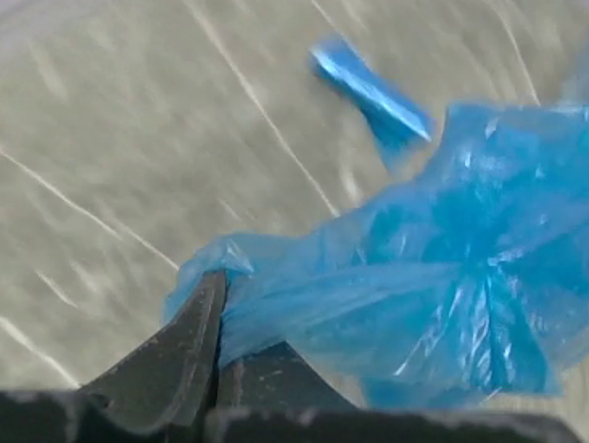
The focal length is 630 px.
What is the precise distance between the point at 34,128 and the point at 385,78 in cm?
31.5

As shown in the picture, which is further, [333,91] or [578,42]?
[578,42]

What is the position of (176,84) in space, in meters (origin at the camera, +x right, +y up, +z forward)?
(-0.102, 0.118, 0.536)

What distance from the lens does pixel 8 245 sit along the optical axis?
44.8 centimetres

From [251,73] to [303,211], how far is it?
13.9cm

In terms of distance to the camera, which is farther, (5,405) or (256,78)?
(256,78)

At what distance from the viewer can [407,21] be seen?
62.8 cm

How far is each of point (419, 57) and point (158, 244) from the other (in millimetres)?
315

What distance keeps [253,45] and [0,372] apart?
13.59 inches

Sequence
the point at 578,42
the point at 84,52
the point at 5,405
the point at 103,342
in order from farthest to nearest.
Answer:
the point at 578,42 > the point at 84,52 > the point at 103,342 > the point at 5,405

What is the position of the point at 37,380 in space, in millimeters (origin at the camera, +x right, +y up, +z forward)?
(-174, -108, 418)

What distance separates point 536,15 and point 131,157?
455 millimetres

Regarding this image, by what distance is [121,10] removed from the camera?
1.815ft

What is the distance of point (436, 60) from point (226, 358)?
1.873 ft

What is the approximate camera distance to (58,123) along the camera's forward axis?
0.495 metres

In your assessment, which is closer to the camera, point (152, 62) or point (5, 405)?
point (5, 405)

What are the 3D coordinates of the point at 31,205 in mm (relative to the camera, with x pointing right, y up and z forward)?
(-199, 12, 464)

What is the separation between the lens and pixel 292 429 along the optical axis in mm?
34

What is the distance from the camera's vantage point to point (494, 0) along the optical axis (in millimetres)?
668

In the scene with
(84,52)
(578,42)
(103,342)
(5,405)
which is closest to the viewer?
(5,405)

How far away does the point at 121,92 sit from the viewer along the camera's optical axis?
0.520 metres

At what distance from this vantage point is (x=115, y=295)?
1.485ft

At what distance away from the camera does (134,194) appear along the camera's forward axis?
0.487 metres
